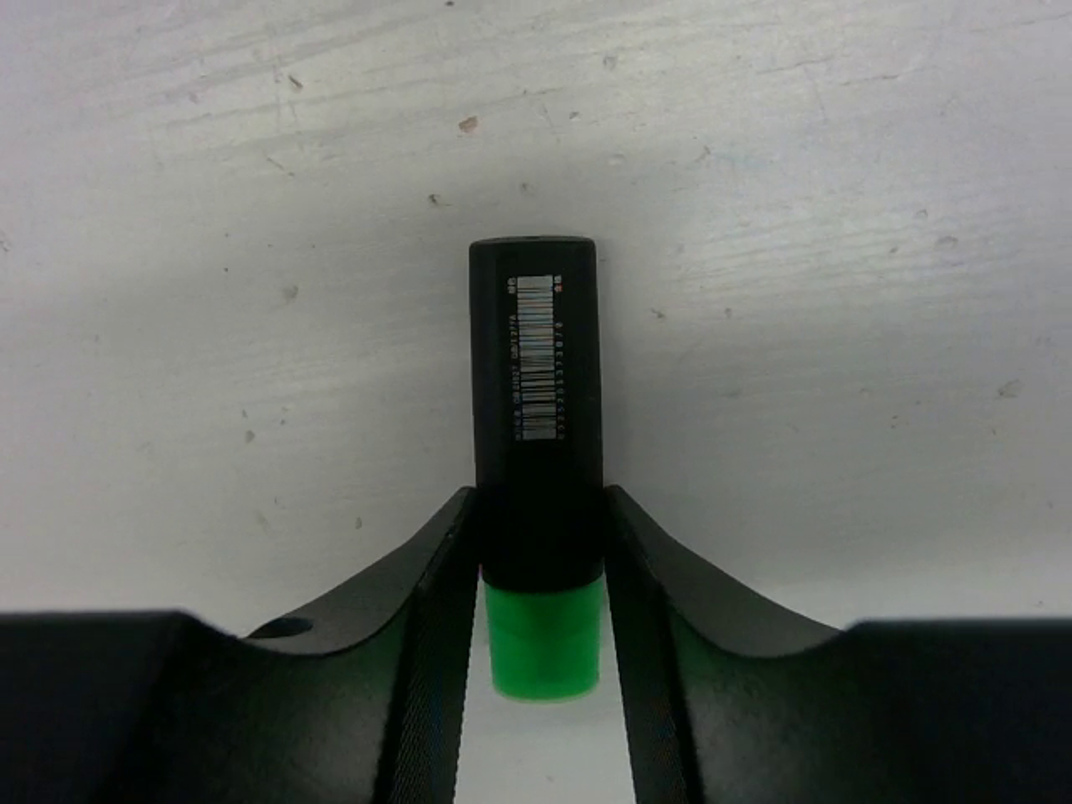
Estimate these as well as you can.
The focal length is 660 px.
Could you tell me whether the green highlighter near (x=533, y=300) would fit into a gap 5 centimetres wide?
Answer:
yep
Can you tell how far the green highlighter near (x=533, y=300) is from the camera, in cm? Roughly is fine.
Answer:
12 centimetres, roughly.
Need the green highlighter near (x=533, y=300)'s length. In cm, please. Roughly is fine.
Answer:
9 centimetres.
